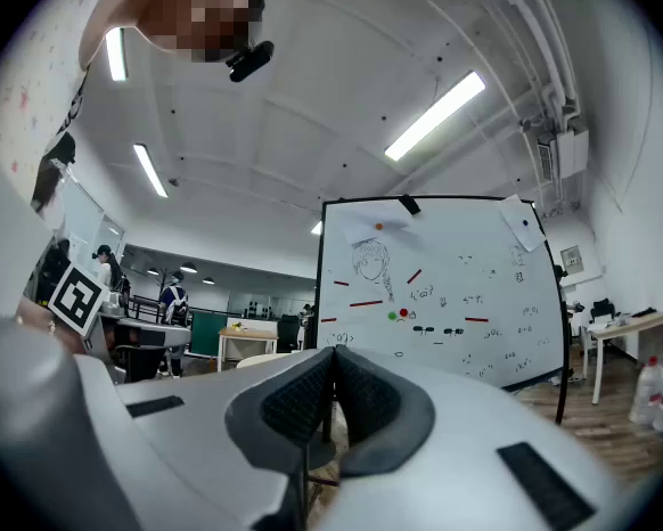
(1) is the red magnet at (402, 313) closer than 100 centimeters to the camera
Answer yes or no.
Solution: yes
